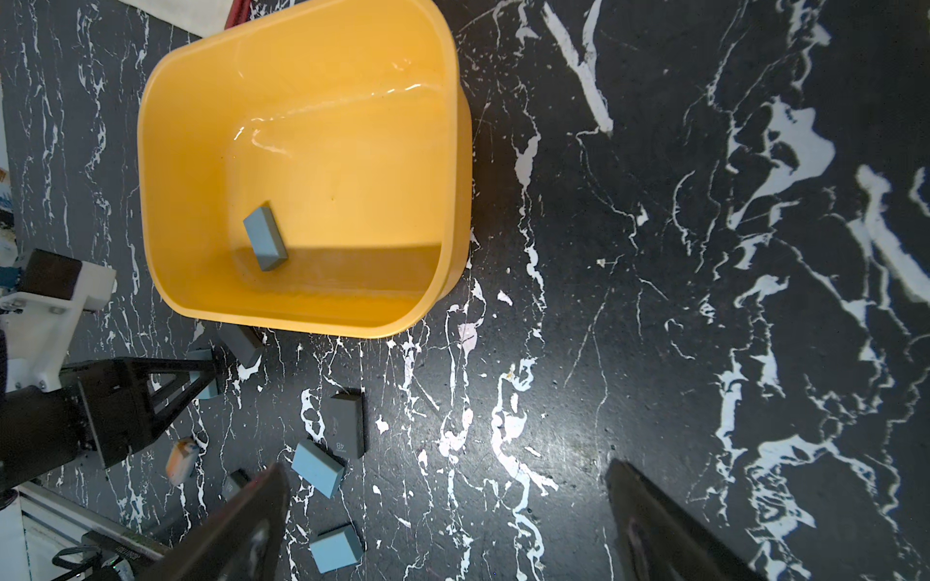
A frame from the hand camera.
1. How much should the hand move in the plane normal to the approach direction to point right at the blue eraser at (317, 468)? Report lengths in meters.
To center the blue eraser at (317, 468) on the tool axis, the gripper moves 0.112 m to the left and 0.150 m down.
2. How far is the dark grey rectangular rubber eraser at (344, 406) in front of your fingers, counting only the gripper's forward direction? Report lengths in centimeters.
About 12.5 cm, forward only.
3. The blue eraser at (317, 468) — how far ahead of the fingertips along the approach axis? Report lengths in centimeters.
11.5 cm from the fingertips.
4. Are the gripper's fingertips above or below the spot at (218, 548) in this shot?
The gripper's fingertips appear above the spot at (218, 548) in the shot.
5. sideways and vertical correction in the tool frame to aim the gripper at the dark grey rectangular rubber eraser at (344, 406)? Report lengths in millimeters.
It's 85 mm to the left and 97 mm down.
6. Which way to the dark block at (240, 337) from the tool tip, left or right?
left
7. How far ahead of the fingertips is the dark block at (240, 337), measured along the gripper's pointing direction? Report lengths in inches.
About 7.0 in along the axis.
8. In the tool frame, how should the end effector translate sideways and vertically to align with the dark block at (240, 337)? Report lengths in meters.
The in-plane displacement from the gripper axis to the dark block at (240, 337) amounts to 0.190 m to the left and 0.074 m down.
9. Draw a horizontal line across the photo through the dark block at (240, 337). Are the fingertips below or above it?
In the photo, the fingertips are below the dark block at (240, 337).
